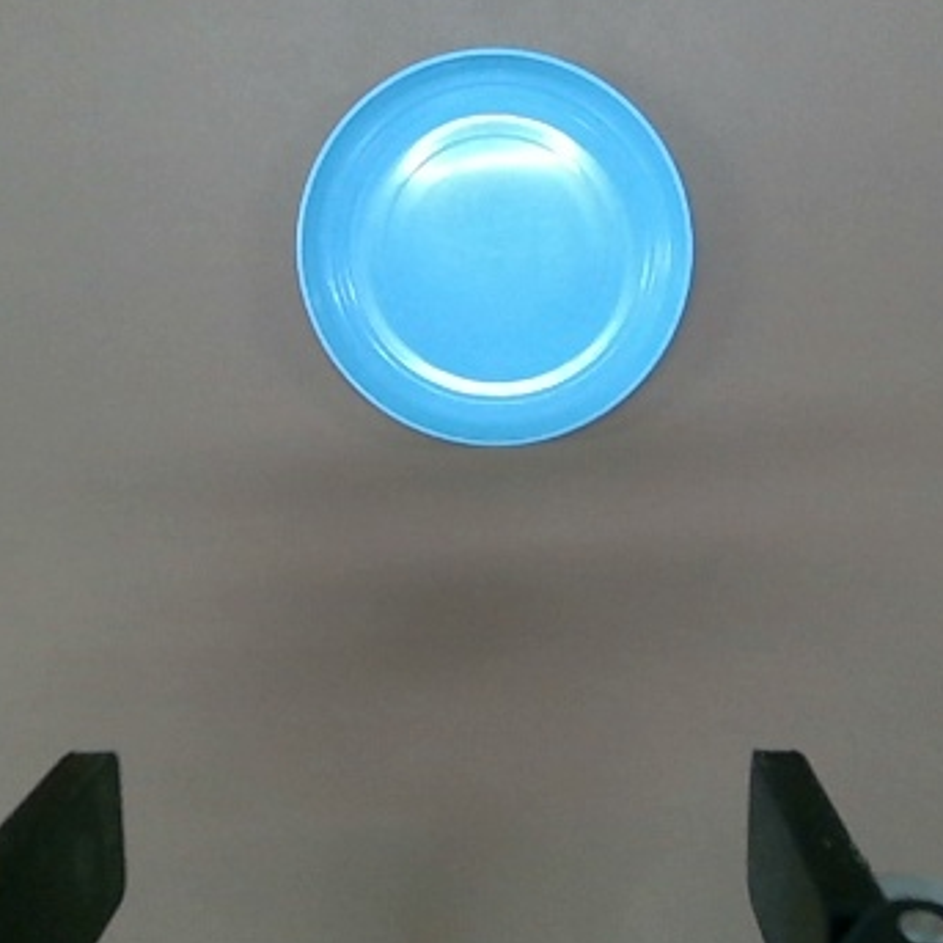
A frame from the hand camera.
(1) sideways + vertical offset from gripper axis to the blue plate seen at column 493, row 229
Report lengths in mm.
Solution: 3 mm right, 101 mm up.
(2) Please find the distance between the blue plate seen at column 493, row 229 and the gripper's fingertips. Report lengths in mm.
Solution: 406 mm.
